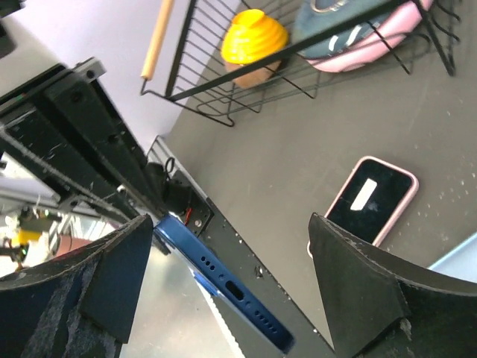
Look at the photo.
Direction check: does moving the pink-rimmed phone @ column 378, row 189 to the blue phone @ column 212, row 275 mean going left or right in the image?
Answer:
left
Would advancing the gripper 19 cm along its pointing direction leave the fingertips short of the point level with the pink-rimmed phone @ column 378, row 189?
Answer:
no
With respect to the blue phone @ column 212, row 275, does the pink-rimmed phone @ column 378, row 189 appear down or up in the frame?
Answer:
up
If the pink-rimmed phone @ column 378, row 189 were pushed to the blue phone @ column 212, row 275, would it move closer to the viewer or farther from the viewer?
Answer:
closer
